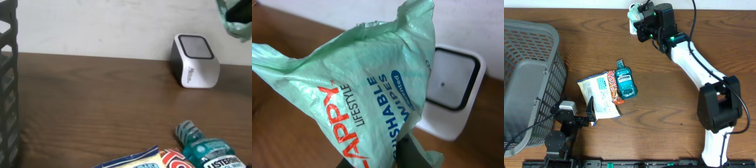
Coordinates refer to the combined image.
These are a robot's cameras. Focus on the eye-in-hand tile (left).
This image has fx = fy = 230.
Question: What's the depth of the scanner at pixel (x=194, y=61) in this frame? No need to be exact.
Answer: 48 cm

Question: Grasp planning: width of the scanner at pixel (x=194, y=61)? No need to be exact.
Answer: 11 cm

